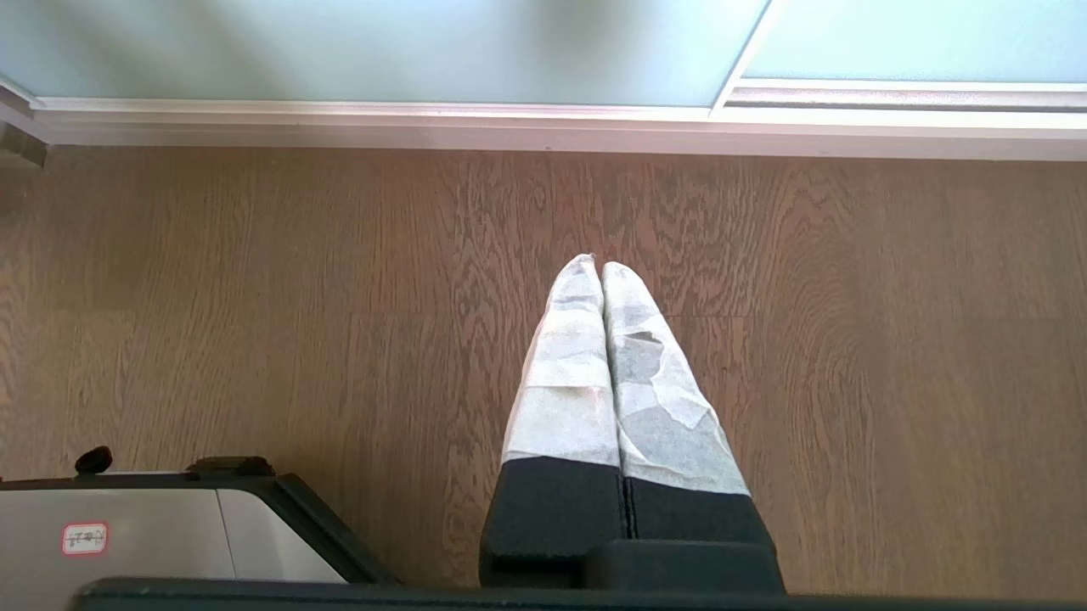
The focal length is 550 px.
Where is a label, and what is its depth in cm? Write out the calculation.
Location: (85, 537)
Endpoints: (61, 539), (107, 537)
Size in the image = √((107 - 61)² + (539 - 537)²) = 46 px
Real size ≈ 3.2 cm
Depth = focal length · real size / size in the image = 550 · 3.2 / 46 = 38.3 cm
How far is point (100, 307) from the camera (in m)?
0.688
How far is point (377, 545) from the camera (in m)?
0.635
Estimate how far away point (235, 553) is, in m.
0.393
